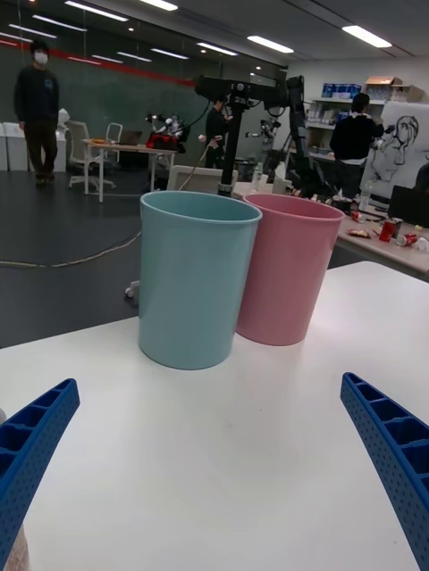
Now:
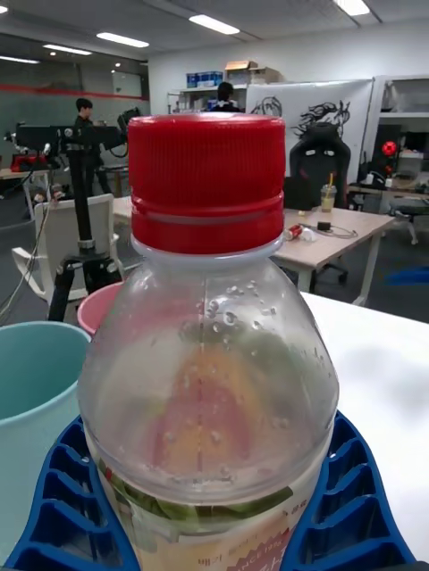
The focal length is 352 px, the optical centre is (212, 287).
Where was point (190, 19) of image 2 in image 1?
[343, 28]
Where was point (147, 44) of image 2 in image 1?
[292, 50]
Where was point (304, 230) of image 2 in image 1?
[420, 239]
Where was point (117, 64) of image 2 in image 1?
[258, 67]
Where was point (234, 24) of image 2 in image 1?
[388, 38]
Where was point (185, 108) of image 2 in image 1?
[314, 116]
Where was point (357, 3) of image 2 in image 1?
out of view
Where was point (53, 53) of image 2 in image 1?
[203, 50]
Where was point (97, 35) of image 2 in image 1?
[248, 37]
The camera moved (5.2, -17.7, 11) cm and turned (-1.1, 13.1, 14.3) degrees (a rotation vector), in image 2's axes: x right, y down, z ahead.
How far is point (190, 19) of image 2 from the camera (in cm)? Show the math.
In image 1: (343, 28)
Lens distortion: small
With the camera's turn undone = (343, 28) rotated by (1.1, -13.1, -14.3) degrees = (193, 13)
Shift in y = 13 - 19 = -6 px, too small to triangulate
Depth ≈ 557.1 cm
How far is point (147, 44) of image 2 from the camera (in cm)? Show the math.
In image 1: (292, 50)
Lens distortion: small
With the camera's turn undone = (292, 50) rotated by (1.1, -13.1, -14.3) degrees = (150, 39)
Shift in y = 39 - 44 = -5 px, too small to triangulate
Depth ≈ 691.6 cm
